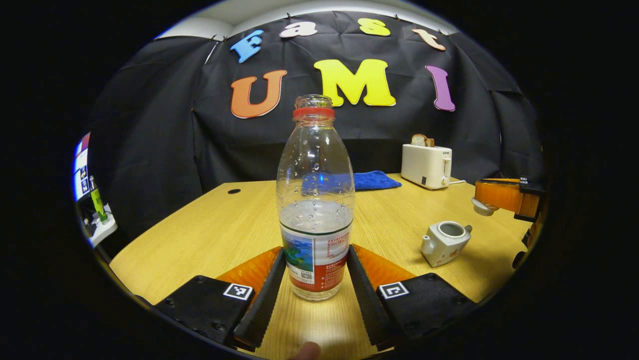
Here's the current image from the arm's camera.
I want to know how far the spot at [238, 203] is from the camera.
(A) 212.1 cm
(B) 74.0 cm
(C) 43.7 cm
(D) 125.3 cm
C
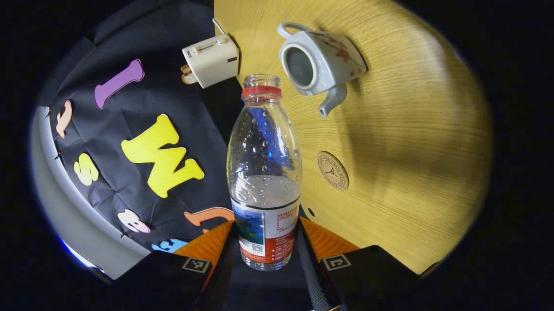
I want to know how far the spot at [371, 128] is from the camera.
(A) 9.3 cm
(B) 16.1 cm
B
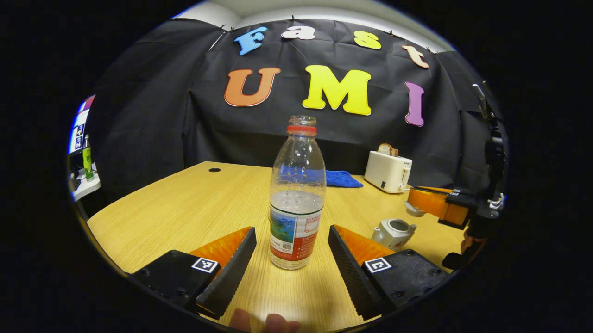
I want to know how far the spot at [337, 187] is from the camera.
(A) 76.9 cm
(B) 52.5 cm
B
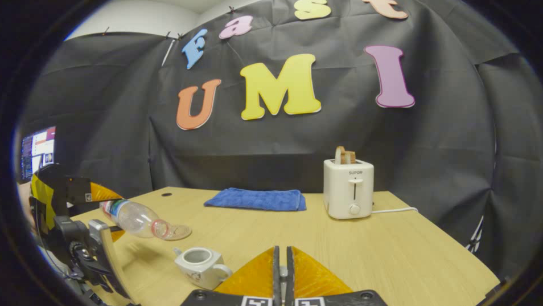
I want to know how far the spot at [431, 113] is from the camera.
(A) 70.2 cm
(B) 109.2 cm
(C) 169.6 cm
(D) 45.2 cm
D
